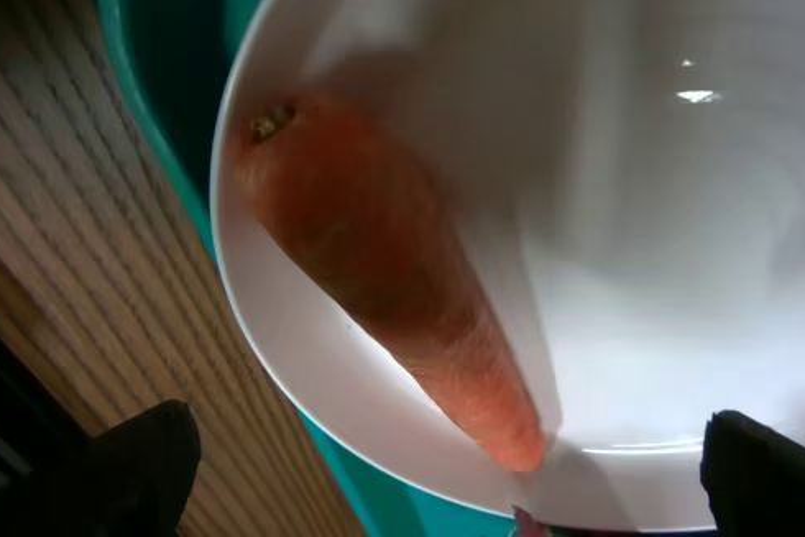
What's the depth to the orange carrot seen at (335, 184) in mm?
approximately 83 millimetres

Is the orange carrot seen at (335, 184) small enough across to fit a 42 millimetres opening?
yes

How much distance separates the camera from the white bowl seen at (685, 110) in mm?
approximately 101 millimetres

What's the straight distance from the orange carrot seen at (335, 184) over to the white bowl seen at (685, 110) in mm?
approximately 67 millimetres

